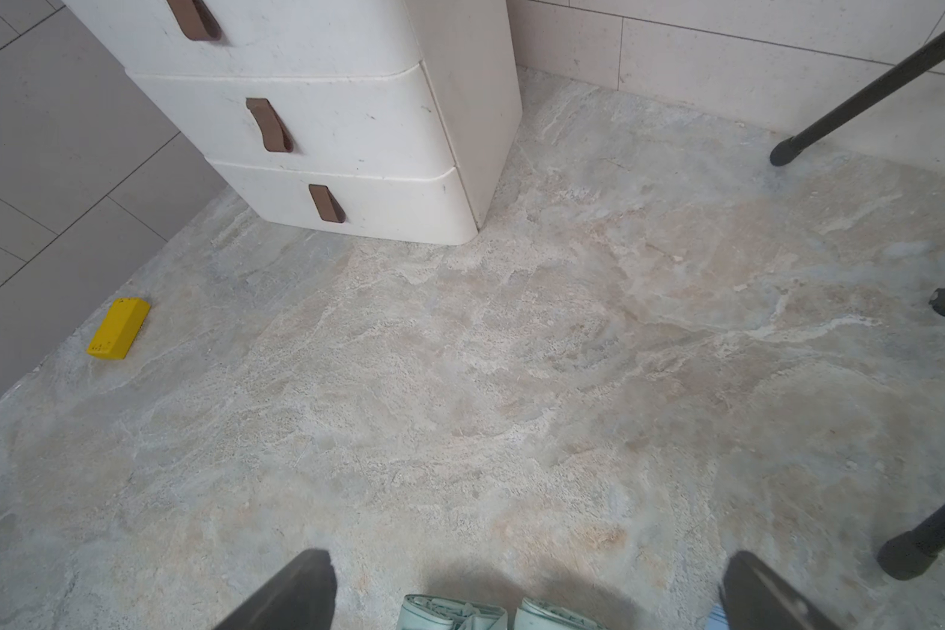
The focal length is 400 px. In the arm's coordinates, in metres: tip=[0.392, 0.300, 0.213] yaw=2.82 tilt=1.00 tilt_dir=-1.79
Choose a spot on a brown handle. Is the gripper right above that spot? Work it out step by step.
Brown handle: pixel (278, 143)
Spot straight below the gripper: (573, 581)
Gap right in the picture: about -0.219 m
Gap up in the picture: about 0.291 m
Picture right, in the arm's axes = (cos(yaw), sin(yaw)) = (cos(2.82), sin(2.82)) = (-0.949, 0.316)
Picture up, in the arm's axes = (-sin(yaw), cos(yaw)) = (-0.316, -0.949)
Move = gap right * picture right + gap up * picture up = -0.219 * (-0.949, 0.316) + 0.291 * (-0.316, -0.949) = (0.116, -0.345) m
Goal = tip + move = (0.392, 0.300) + (0.116, -0.345) = (0.508, -0.045) m
Length of the move = sqrt(0.116^2 + (-0.345)^2) = 0.364 m
Lined up (within 0.02 m)? 0.364 >= 0.02, so no
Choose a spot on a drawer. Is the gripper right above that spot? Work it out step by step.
Drawer: pixel (418, 211)
Spot straight below the gripper: (573, 581)
Gap right in the picture: about -0.125 m
Gap up in the picture: about 0.278 m
Picture right, in the arm's axes = (cos(yaw), sin(yaw)) = (cos(2.82), sin(2.82)) = (-0.949, 0.316)
Picture up, in the arm's axes = (-sin(yaw), cos(yaw)) = (-0.316, -0.949)
Move = gap right * picture right + gap up * picture up = -0.125 * (-0.949, 0.316) + 0.278 * (-0.316, -0.949) = (0.031, -0.303) m
Goal = tip + move = (0.392, 0.300) + (0.031, -0.303) = (0.423, -0.003) m
Length of the move = sqrt(0.031^2 + (-0.303)^2) = 0.305 m
Lined up (within 0.02 m)? 0.305 >= 0.02, so no
